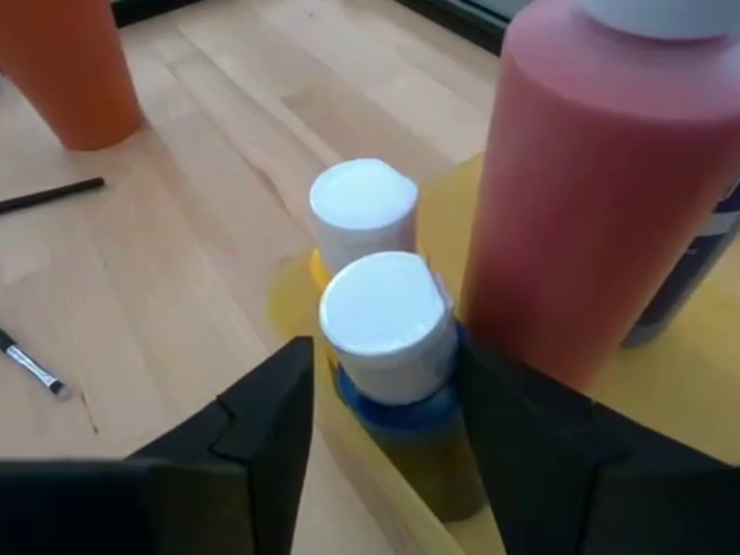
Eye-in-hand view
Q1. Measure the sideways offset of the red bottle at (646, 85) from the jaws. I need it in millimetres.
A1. Right: 38 millimetres

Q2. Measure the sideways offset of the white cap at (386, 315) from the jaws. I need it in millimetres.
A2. Left: 3 millimetres

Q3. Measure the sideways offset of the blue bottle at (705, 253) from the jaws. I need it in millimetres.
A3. Right: 101 millimetres

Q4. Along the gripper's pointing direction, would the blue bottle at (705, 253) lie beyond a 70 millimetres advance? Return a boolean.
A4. False

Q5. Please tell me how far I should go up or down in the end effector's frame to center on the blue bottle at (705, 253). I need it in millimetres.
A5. Up: 8 millimetres

